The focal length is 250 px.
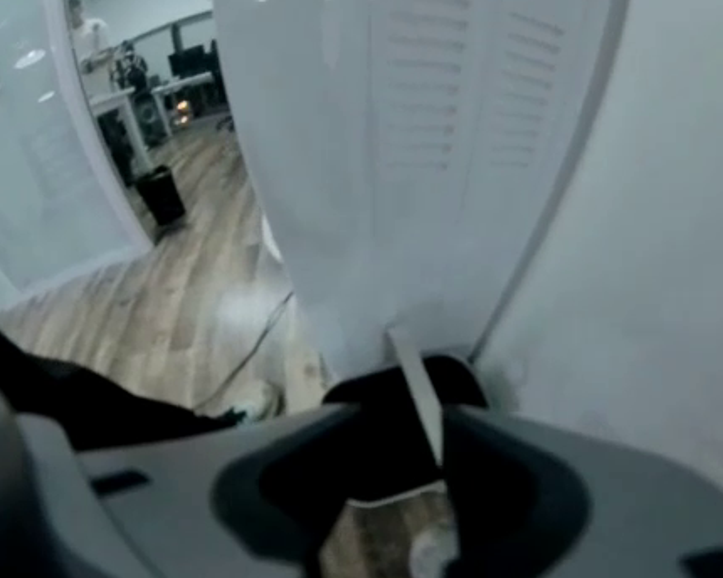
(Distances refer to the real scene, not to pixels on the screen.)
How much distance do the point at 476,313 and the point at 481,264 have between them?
104 millimetres

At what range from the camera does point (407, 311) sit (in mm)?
304

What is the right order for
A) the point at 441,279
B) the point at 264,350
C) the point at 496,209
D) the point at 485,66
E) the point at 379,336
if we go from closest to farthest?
1. the point at 485,66
2. the point at 496,209
3. the point at 441,279
4. the point at 379,336
5. the point at 264,350

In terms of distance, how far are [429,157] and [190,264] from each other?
1.120m

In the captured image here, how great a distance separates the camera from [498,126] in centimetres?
14.7

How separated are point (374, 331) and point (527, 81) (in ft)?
0.977

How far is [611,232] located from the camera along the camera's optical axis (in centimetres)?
15.4

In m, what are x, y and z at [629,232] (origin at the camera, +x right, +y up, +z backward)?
(0.214, 0.046, -0.136)

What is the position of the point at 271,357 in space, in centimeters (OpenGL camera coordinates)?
(-24.5, -18.3, -66.7)

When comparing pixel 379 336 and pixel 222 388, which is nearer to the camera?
pixel 379 336

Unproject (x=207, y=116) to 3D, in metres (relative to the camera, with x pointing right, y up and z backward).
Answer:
(-2.611, 2.794, -3.451)

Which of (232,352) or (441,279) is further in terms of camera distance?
(232,352)

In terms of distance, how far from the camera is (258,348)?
0.688m

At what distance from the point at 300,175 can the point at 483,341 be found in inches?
15.53

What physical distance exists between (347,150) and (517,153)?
0.133 meters

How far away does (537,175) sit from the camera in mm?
180

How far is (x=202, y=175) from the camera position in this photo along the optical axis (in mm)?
1708

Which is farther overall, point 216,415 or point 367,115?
point 216,415

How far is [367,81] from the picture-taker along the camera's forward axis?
0.404ft

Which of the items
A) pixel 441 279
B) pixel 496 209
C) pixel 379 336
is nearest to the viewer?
pixel 496 209

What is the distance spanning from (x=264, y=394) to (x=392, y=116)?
603 millimetres

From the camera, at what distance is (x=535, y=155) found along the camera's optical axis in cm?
16.5

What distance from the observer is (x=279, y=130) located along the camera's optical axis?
0.142 meters
